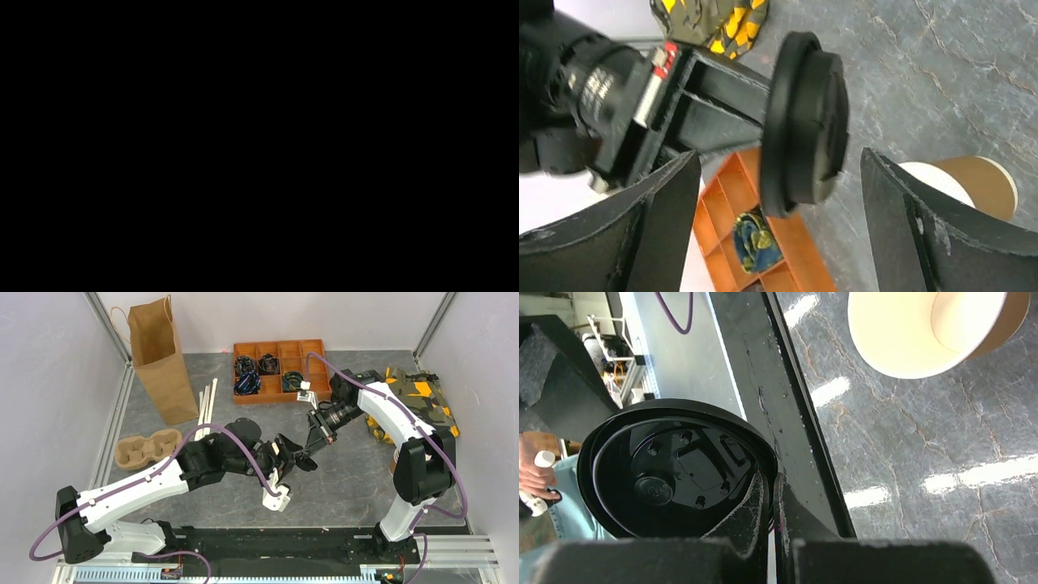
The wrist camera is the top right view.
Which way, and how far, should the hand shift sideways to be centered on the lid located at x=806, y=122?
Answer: right 10 mm
